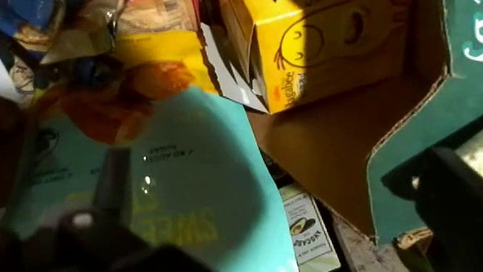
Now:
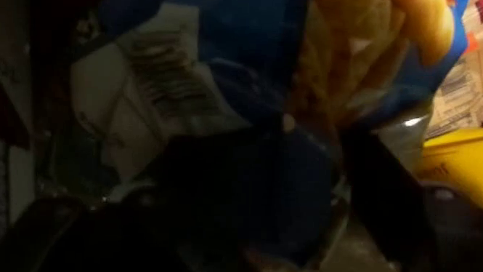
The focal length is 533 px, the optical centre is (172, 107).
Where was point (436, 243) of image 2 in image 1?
on the gripper
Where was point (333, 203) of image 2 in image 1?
[53, 17]
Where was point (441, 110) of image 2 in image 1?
[166, 19]
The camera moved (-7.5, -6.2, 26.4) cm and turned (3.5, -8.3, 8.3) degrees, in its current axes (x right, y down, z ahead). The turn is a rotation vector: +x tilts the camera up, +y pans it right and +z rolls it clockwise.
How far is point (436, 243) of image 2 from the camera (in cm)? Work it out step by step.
Match in image 1: it moves with the camera, so can't triangulate
Depth by eye ~ 9.8 cm
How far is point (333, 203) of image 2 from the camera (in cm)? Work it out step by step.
Match in image 1: (53, 17)
Lens distortion: small
Without the rotation = (53, 17) rotated by (-3.5, 8.3, -8.3) degrees = (123, 64)
Shift in x = 123 - 333 = -210 px
Pixels from centre = 123 - 172 = -49 px
Depth = (focal length * move right - pixels from centre * move ahead) / shift = (533 * (-7.5) - (-49) * 26.4) / (-210) = (-3997.5 - (-1293.6)) / (-210) = -2703.9 / (-210) = 12.9 cm
